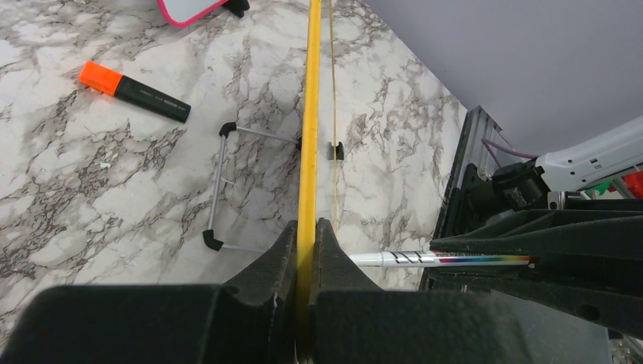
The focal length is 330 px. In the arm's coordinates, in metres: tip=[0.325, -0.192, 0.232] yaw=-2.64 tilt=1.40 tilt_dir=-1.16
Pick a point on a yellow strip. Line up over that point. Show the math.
Yellow strip: at (311, 90)
Where the gripper would land: (201, 301)
Offset right in the image ≈ -0.016 m (measured in the arm's xy plane; from this camera angle, the point appears right of the landing spot)
Offset up in the image ≈ 0.051 m
Image right, in the arm's axes = (cos(yaw), sin(yaw)) = (cos(-2.64), sin(-2.64)) = (-0.877, -0.481)
Image up, in the arm's axes = (-sin(yaw), cos(yaw)) = (0.481, -0.877)
Move = offset right × image right + offset up × image up = -0.016 × (-0.877, -0.481) + 0.051 × (0.481, -0.877) = (0.039, -0.037) m
New position = tip + move = (0.325, -0.192) + (0.039, -0.037) = (0.364, -0.229) m
Distance to move = √(0.039² + (-0.037)²) = 0.054 m
Already lined up (within 0.02 m)? 0.054 ≥ 0.02, so no
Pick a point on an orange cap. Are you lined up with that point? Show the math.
Orange cap: at (99, 77)
Where the gripper would land: (201, 301)
Offset right in the image ≈ -0.141 m
Offset up in the image ≈ 0.200 m
Image right, in the arm's axes = (cos(yaw), sin(yaw)) = (cos(-2.64), sin(-2.64)) = (-0.877, -0.481)
Image up, in the arm's axes = (-sin(yaw), cos(yaw)) = (0.481, -0.877)
Move = offset right × image right + offset up × image up = -0.141 × (-0.877, -0.481) + 0.200 × (0.481, -0.877) = (0.220, -0.108) m
New position = tip + move = (0.325, -0.192) + (0.220, -0.108) = (0.545, -0.300) m
Distance to move = √(0.220² + (-0.108)²) = 0.245 m
Lined up (within 0.02 m)? 0.245 ≥ 0.02, so no
